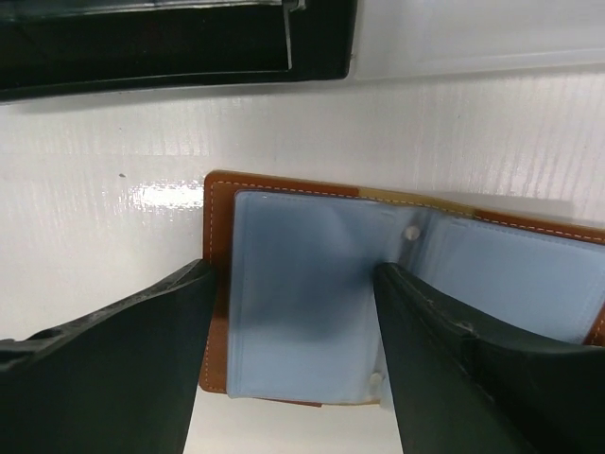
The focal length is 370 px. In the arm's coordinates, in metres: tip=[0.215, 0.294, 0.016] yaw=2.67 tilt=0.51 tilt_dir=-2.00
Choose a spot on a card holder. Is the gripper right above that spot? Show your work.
Card holder: pixel (529, 274)
Going straight down, the gripper lands at: (293, 270)
Gap right in the image ≈ 0.090 m
Gap up in the image ≈ 0.003 m
Image right, in the arm's axes = (cos(yaw), sin(yaw)) = (cos(2.67), sin(2.67)) = (-0.891, 0.454)
Image up, in the arm's axes = (-sin(yaw), cos(yaw)) = (-0.454, -0.891)
Move = gap right * image right + gap up * image up = 0.090 * (-0.891, 0.454) + 0.003 * (-0.454, -0.891) = (-0.082, 0.038) m
Goal = tip + move = (0.215, 0.294) + (-0.082, 0.038) = (0.133, 0.332) m
Distance to move = sqrt((-0.082)^2 + 0.038^2) = 0.090 m
Lined up (within 0.02 m)? 0.090 >= 0.02, so no
